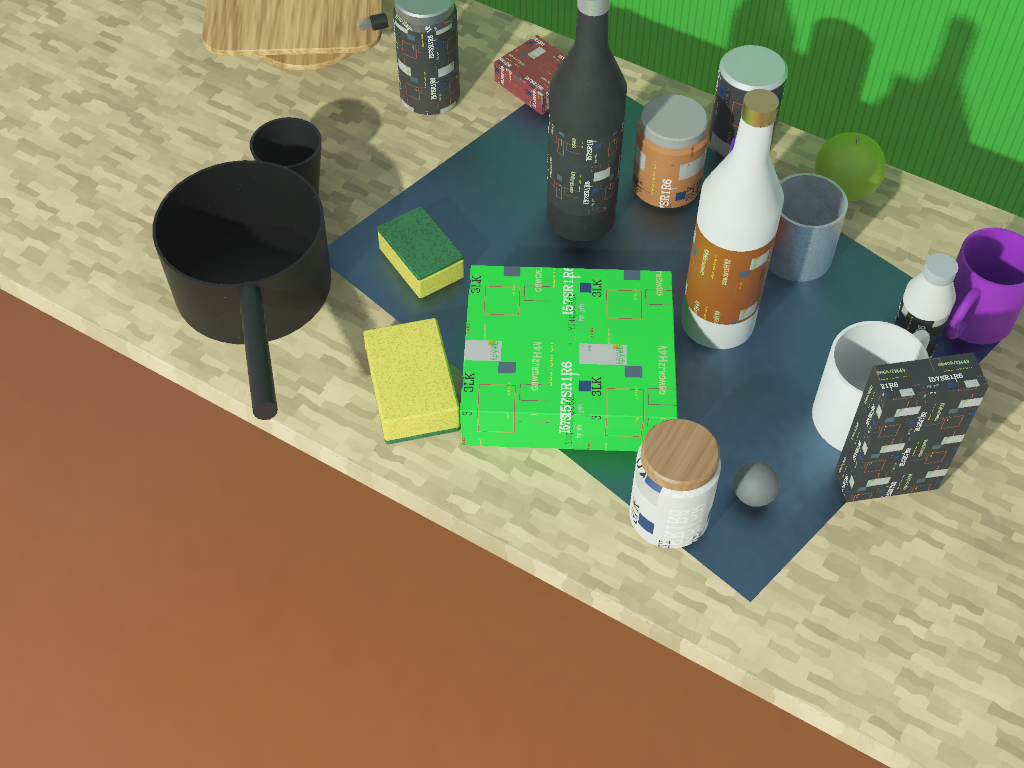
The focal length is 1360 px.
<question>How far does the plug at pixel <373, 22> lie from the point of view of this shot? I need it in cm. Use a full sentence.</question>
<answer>The camera is separated from the plug at pixel <373, 22> by 151 cm.</answer>
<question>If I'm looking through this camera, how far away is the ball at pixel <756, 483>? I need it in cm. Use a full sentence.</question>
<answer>The ball at pixel <756, 483> has a depth from the camera of 125 cm.</answer>
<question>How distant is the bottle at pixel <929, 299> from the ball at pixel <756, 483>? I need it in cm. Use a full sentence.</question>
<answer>The ball at pixel <756, 483> and the bottle at pixel <929, 299> sit about 25 cm from each other.</answer>
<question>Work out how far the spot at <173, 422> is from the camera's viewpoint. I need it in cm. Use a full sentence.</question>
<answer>Seen from the camera, the spot at <173, 422> lies at a depth of 245 cm.</answer>
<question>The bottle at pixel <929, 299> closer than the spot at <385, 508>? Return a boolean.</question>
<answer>True</answer>
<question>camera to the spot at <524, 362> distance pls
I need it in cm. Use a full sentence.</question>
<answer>The spot at <524, 362> lies at roughly 130 cm from the camera.</answer>
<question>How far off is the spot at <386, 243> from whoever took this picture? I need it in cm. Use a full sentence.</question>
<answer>The spot at <386, 243> is at a depth of 143 cm.</answer>
